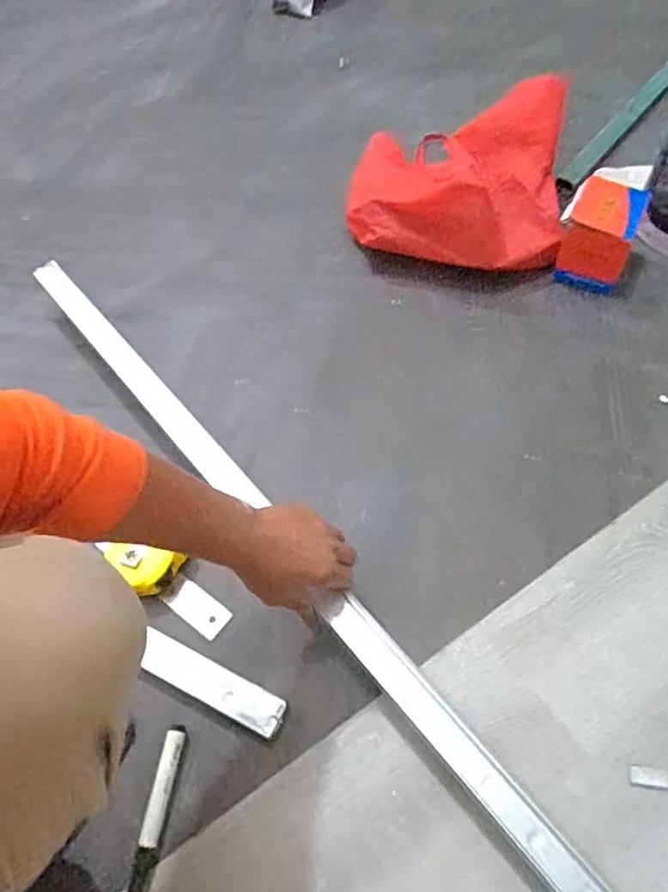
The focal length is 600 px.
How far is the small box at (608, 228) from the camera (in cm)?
90.5
